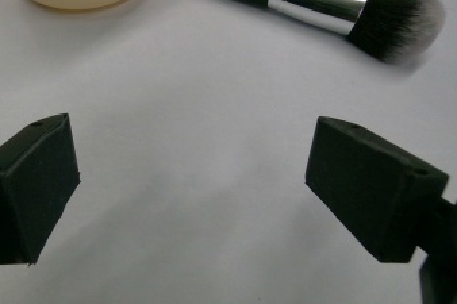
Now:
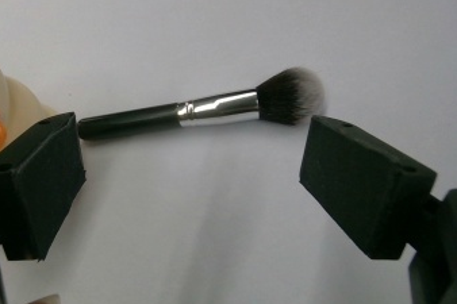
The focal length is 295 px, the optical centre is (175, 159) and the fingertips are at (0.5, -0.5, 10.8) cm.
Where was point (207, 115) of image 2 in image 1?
[300, 2]
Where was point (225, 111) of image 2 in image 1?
[321, 5]
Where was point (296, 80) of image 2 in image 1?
[420, 3]
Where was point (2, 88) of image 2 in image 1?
out of view
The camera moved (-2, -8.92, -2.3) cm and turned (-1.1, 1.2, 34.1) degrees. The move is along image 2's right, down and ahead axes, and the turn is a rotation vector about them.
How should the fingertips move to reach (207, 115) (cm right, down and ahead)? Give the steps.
In image 1: (300, 2)
Lens distortion: small
Corrected for the turn = (300, 2) rotated by (1.1, -1.2, -34.1) degrees = (183, -46)
Shift in y = -46 - 115 = -161 px
Pixels from centre = -46 - 159 = -205 px
Depth = (focal length × move down - pixels from centre × move ahead) / shift = (295 × (-8.92) - (-205) × (-2.3)) / (-161) = (-2631.4 - 471.5) / (-161) = -3102.9 / (-161) = 19.3 cm
Right of the camera = (x - centre x) × depth / focal length = (207 - 175) × 19.3 / 295 = 2.1 cm
Down from the camera = (y - centre y) × depth / focal length = (115 - 159) × 19.3 / 295 = -2.9 cm
Offset = (right, down, depth) - fingertips = (2.1, -2.9, 19.3) - (0.5, -0.5, 10.8) = (1.6, -2.4, 8.5) cm
Between the fingers? no
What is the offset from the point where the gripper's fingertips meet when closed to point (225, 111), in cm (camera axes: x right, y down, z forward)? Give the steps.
In image 1: (321, 5)
Lens distortion: small
Corrected for the turn = (321, 5) rotated by (1.1, -1.2, -34.1) degrees = (202, -55)
Shift in y = -55 - 111 = -166 px
Pixels from centre = -55 - 159 = -214 px
Depth = (focal length × move down - pixels from centre × move ahead) / shift = (295 × (-8.92) - (-214) × (-2.3)) / (-166) = (-2631.4 - 492.2) / (-166) = -3123.6 / (-166) = 18.8 cm
Right of the camera = (x - centre x) × depth / focal length = (225 - 175) × 18.8 / 295 = 3.2 cm
Down from the camera = (y - centre y) × depth / focal length = (111 - 159) × 18.8 / 295 = -3.1 cm
Offset = (right, down, depth) - fingertips = (3.2, -3.1, 18.8) - (0.5, -0.5, 10.8) = (2.7, -2.6, 8.0) cm
Between the fingers? no
